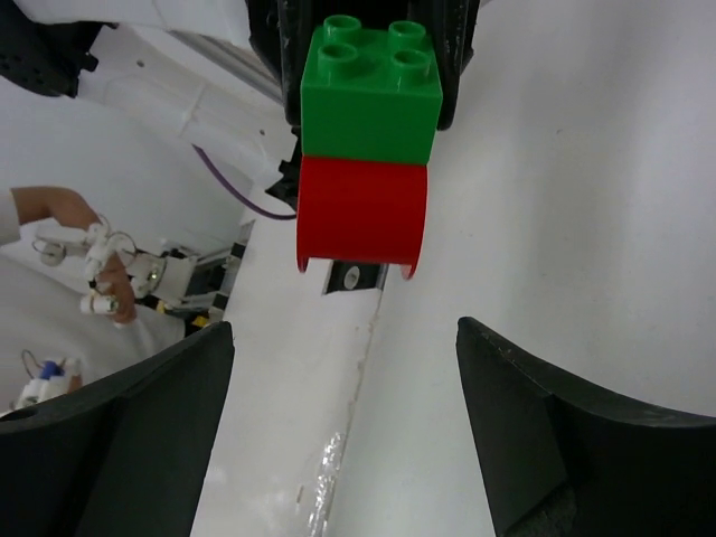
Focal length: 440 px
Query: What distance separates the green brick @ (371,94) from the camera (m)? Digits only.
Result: 0.100
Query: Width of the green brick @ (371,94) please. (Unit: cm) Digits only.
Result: 3.2
